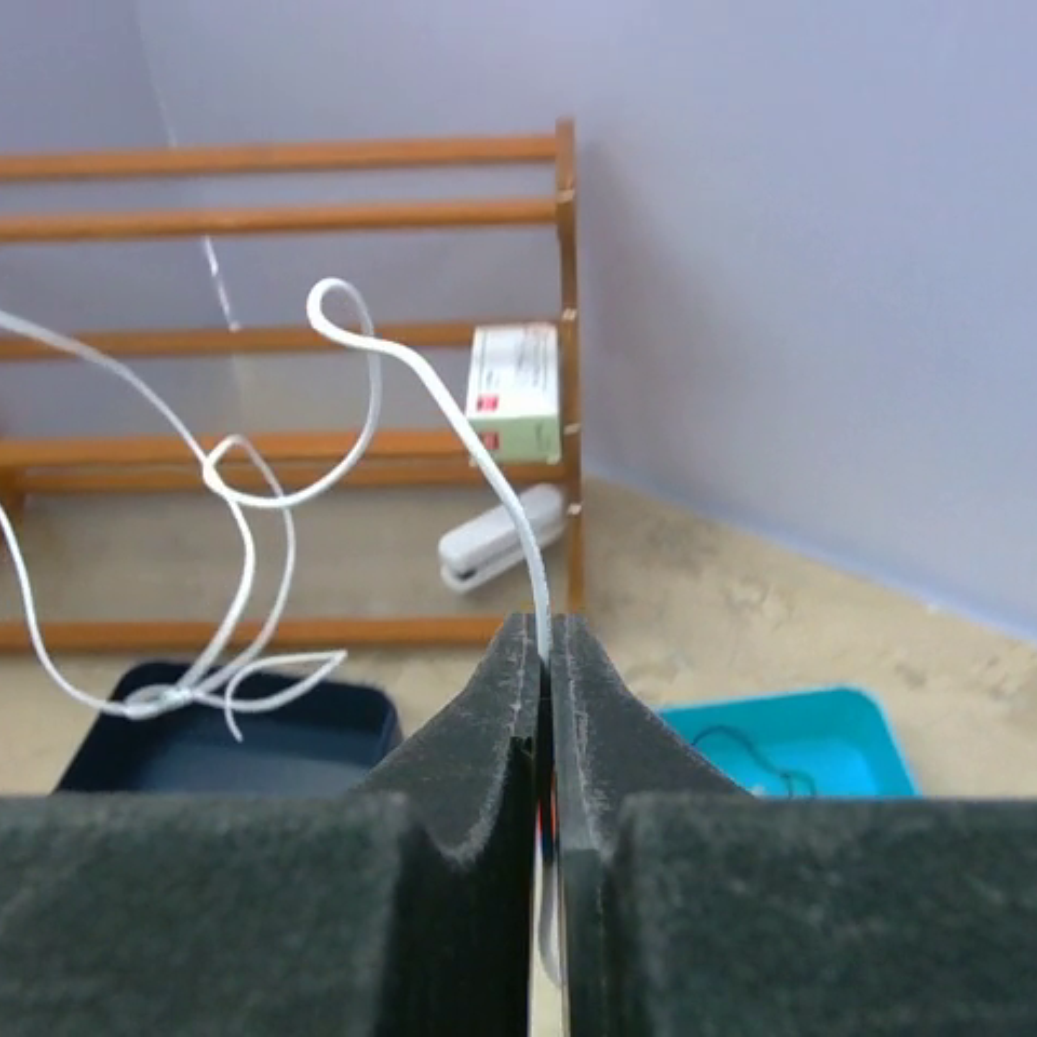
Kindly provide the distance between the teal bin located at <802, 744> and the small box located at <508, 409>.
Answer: 28.5 cm
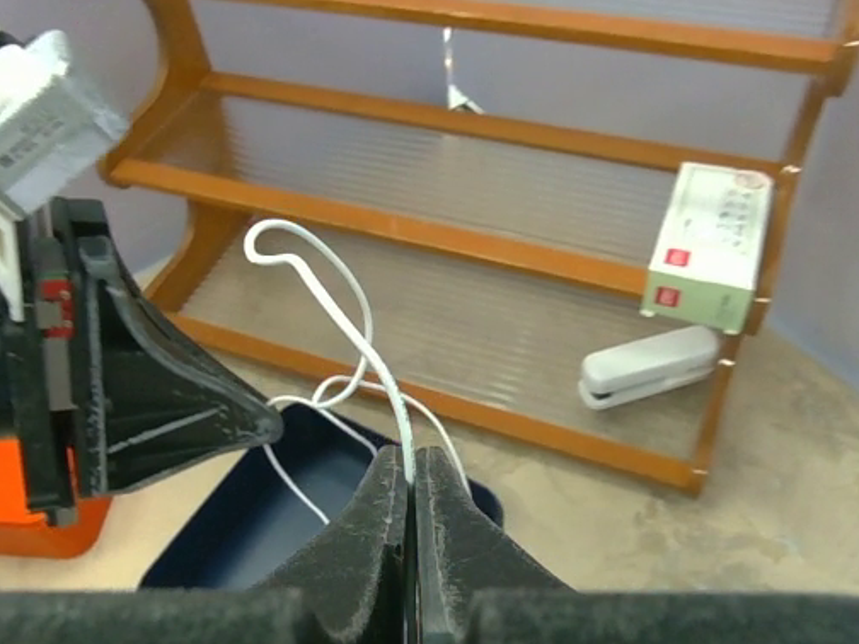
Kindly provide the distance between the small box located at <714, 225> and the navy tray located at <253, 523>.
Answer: 37.7 cm
